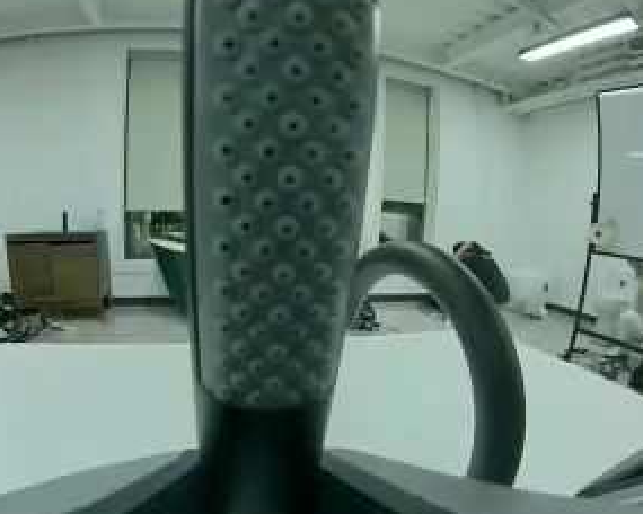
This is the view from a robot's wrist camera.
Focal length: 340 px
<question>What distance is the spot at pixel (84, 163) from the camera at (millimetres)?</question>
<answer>about 2614 mm</answer>
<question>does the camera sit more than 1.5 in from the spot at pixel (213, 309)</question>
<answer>yes</answer>
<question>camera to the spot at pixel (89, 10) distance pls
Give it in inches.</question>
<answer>about 82 in</answer>
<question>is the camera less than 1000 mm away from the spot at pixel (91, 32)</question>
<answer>no</answer>
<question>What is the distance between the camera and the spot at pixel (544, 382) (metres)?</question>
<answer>about 0.75 m</answer>
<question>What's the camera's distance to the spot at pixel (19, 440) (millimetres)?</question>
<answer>about 380 mm</answer>
